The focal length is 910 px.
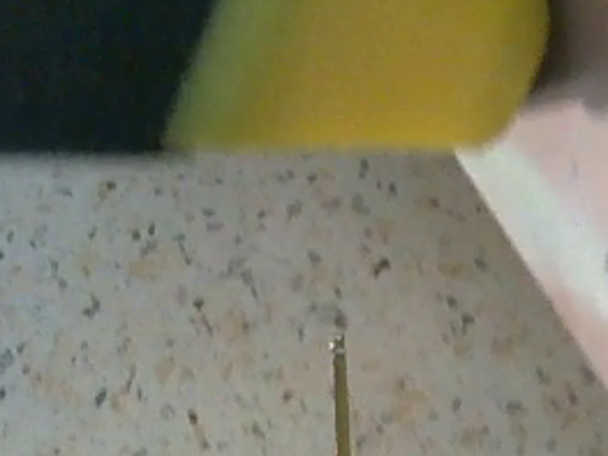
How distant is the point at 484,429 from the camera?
0.14m

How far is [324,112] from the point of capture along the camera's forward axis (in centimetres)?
6.8

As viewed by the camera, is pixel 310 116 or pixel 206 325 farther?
pixel 206 325

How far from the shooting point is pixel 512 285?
0.15 m

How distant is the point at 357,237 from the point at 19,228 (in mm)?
67

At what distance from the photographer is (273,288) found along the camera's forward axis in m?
0.16

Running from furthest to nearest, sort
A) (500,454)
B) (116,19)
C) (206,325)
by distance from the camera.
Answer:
(206,325)
(500,454)
(116,19)

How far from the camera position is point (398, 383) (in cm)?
14.6

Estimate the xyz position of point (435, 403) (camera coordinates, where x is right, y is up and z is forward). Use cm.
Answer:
(2.1, -2.8, 14.3)

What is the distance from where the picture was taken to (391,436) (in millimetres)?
142

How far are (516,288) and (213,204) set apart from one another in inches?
2.28

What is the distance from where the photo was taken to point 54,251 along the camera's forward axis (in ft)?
0.57

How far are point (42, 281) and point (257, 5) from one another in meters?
0.12

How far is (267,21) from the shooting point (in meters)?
0.06

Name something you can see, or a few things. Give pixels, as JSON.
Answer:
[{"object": "key", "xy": [340, 424]}]

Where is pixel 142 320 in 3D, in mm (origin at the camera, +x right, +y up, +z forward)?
(-29, -16, 162)

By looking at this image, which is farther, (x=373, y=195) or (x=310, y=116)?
(x=373, y=195)
